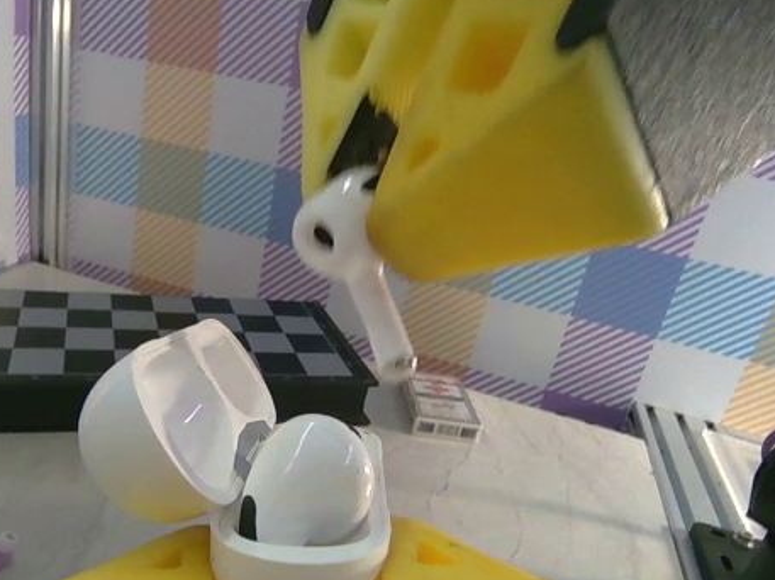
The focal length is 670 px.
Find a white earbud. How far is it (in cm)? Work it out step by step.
Location: (309, 487)
Edges: (250, 474), (373, 487)
Span in pixels = sqrt((373 - 250)^2 + (487 - 474)^2) = 124 px
True span: about 1.4 cm
Distance from the camera = focal length * true span / span in pixels = 670 * 1.4 / 124 = 7.6 cm
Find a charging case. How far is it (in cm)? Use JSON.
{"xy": [173, 423], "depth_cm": 7.4}
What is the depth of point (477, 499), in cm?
51.2
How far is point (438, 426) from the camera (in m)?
0.581
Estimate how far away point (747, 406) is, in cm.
68.0
